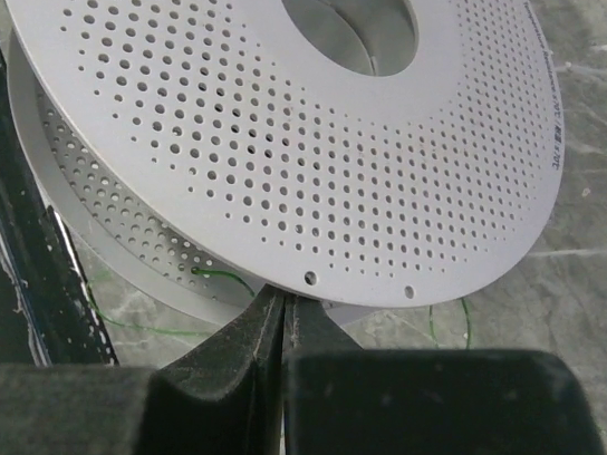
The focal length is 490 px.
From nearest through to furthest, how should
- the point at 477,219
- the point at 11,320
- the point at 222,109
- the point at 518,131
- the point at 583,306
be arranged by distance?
the point at 222,109 < the point at 477,219 < the point at 518,131 < the point at 583,306 < the point at 11,320

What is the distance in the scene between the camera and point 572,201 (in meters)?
0.276

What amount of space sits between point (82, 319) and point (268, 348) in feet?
1.149

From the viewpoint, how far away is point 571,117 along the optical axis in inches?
10.83

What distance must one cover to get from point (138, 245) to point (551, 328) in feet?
0.777

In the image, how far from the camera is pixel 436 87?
156 millimetres

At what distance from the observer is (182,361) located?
0.085m

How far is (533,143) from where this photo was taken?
174 mm

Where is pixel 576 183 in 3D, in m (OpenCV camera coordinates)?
(0.157, -0.025, 0.275)

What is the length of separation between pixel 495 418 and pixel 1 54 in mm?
507

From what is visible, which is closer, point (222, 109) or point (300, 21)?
point (222, 109)

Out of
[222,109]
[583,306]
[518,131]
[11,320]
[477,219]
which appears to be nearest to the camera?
[222,109]

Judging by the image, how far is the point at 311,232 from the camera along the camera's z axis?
0.400ft

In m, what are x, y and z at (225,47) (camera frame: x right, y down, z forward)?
(-0.020, -0.047, 0.125)

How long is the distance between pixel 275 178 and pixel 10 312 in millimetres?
387

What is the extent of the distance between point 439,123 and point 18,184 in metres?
0.386

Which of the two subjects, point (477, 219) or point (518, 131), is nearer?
point (477, 219)

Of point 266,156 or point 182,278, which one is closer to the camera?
point 266,156

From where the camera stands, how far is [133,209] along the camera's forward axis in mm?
168

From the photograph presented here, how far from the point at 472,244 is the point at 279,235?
0.211ft

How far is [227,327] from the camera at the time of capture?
0.336 ft

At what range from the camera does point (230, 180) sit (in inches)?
4.63

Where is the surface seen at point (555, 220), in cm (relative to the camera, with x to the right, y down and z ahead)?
(14.6, -0.4, 27.9)
